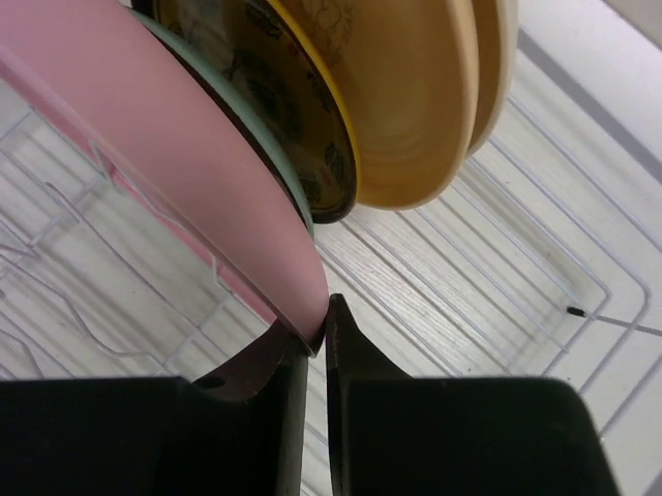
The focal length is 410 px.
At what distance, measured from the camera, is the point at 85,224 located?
27.3cm

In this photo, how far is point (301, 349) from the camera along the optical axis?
0.09 m

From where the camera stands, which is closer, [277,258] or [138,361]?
[277,258]

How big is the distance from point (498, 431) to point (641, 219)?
34.8cm

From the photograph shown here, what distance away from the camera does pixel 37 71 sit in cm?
7.2

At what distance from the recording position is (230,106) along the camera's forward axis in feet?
0.43

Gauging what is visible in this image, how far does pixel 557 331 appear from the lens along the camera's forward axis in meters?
0.29

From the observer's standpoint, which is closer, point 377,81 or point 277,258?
point 277,258

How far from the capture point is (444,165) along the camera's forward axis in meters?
0.16

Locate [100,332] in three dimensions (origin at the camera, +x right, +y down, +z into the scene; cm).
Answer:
(-15.1, 5.7, 27.0)

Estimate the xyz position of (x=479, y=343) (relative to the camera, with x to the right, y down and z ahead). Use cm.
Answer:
(10.4, 6.8, 28.3)

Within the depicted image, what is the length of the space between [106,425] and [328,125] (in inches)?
5.89

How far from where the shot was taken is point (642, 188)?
301 millimetres

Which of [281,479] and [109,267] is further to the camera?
[109,267]

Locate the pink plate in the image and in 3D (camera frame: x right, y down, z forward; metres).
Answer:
(154, 155), at (-0.035, -0.018, 0.082)

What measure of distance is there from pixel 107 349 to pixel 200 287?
0.07 meters

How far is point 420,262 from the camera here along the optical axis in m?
0.28

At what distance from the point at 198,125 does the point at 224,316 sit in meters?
0.21
